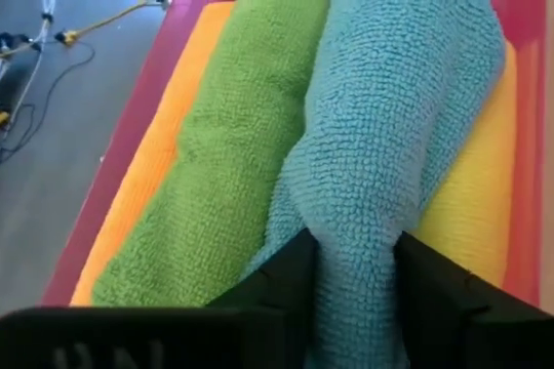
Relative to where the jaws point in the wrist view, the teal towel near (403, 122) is forty millimetres up.
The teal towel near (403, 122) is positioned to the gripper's right.
